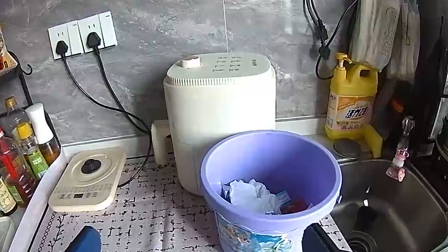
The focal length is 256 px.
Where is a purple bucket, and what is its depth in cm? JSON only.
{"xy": [266, 205], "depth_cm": 37.0}
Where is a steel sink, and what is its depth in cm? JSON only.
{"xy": [391, 213], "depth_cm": 55.9}
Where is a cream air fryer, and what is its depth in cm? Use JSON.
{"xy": [221, 113], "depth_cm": 41.1}
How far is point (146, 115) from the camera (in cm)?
65.8
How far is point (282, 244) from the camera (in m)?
0.303
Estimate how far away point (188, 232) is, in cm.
46.0
